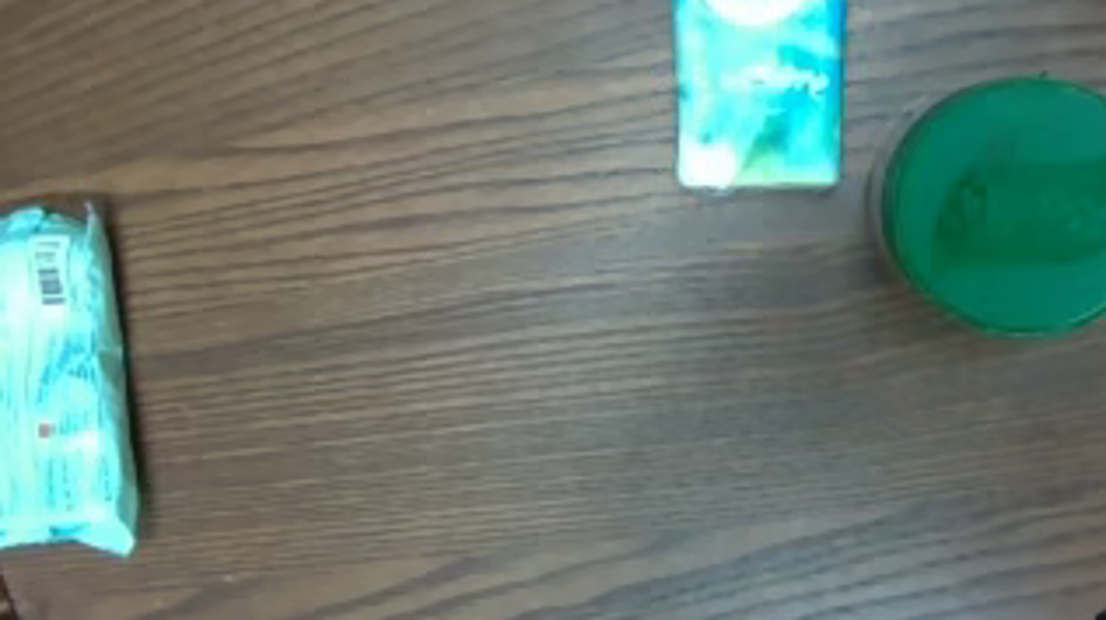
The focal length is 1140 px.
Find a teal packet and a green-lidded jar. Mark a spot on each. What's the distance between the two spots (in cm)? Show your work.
Teal packet: at (22, 302), depth ~ 41.8 cm
Green-lidded jar: at (1016, 190), depth ~ 28.3 cm
Difference across the image ~ 31.1 cm
Depth difference = 41.8 - 28.3 = 13.5 cm
Distance = sqrt(difference across the image**2 + depth difference**2) = sqrt(31.1**2 + 13.5**2) = 33.9 cm
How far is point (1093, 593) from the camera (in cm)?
36.4
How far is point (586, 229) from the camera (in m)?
0.393
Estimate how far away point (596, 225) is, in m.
0.392
